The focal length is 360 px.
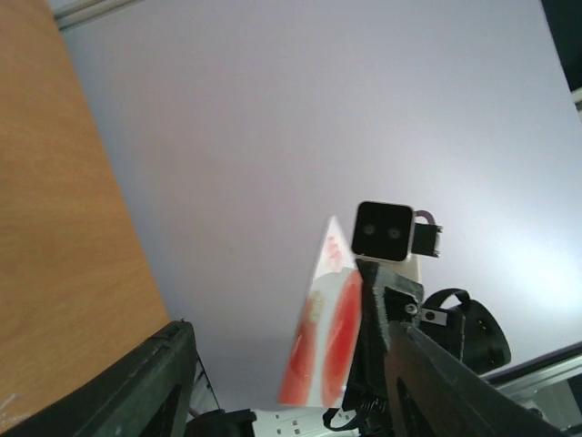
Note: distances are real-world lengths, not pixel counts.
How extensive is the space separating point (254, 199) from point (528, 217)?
557 millimetres

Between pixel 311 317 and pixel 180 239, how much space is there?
0.66 metres

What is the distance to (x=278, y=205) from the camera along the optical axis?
2.354 ft

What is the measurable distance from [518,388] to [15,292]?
0.85 m

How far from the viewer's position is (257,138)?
2.358 feet

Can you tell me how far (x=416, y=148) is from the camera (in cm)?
71.6

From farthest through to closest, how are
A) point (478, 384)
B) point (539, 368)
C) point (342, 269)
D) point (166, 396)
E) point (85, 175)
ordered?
point (539, 368) → point (85, 175) → point (342, 269) → point (166, 396) → point (478, 384)

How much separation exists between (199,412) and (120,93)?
2.101ft

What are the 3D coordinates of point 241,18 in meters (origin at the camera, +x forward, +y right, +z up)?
(0.721, -0.095, 0.402)

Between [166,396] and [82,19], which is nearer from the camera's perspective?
[166,396]

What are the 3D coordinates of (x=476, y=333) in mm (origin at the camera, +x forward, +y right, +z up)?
(277, 148, -92)

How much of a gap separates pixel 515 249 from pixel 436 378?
77.7 centimetres

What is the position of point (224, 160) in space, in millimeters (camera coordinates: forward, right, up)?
(719, -129, 111)

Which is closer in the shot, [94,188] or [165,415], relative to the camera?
[165,415]

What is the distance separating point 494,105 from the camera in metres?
0.71

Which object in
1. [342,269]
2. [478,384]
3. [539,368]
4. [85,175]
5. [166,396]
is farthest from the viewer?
[539,368]

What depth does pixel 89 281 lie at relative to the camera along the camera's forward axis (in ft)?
1.58

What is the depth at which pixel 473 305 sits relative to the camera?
0.29 meters

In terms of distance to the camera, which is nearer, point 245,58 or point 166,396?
point 166,396

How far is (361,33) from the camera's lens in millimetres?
716

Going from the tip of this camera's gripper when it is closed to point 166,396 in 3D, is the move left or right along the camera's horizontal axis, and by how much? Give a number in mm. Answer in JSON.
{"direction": "left", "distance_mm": 29}

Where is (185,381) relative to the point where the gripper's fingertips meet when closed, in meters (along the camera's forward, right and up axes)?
(0.001, -0.029, -0.011)

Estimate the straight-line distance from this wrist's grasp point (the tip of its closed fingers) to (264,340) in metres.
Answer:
0.66

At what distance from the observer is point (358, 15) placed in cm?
71.5

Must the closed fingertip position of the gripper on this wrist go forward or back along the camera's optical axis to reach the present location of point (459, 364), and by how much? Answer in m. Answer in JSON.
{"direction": "back", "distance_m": 0.026}

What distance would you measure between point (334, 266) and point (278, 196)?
0.61 meters

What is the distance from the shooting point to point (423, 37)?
0.71 metres
